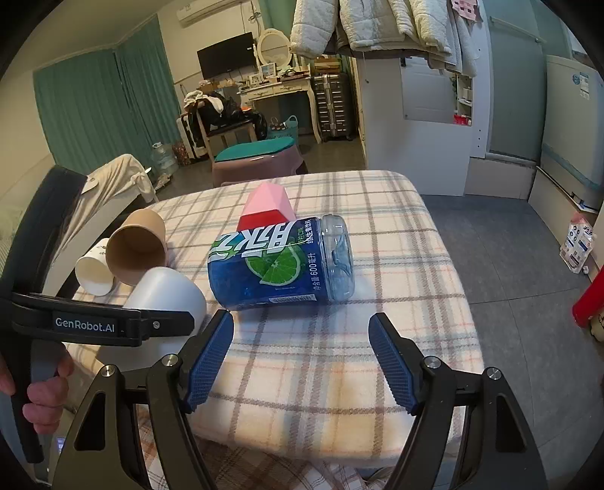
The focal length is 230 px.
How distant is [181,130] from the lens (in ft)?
7.509

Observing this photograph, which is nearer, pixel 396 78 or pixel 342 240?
pixel 342 240

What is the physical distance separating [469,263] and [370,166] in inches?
27.67

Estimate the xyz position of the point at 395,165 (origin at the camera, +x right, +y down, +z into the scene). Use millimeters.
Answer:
(498, -468, 1106)

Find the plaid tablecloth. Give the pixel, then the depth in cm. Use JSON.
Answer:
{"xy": [340, 339], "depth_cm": 17.0}

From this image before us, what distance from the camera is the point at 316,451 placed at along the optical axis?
109 mm

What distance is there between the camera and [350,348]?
0.163 meters

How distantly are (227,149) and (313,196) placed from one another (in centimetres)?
68.5

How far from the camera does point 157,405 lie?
0.048 meters

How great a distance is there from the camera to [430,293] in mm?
181

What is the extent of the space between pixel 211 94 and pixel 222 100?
14.0cm

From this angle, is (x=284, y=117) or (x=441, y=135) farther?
(x=284, y=117)

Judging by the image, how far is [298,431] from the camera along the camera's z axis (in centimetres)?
12.2

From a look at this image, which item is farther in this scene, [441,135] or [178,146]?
[178,146]

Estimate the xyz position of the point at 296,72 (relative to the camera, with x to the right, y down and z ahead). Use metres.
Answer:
(-0.051, -1.755, 1.755)

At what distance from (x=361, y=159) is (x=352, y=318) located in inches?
69.87

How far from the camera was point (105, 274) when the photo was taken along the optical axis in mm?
249

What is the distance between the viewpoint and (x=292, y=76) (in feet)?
5.701
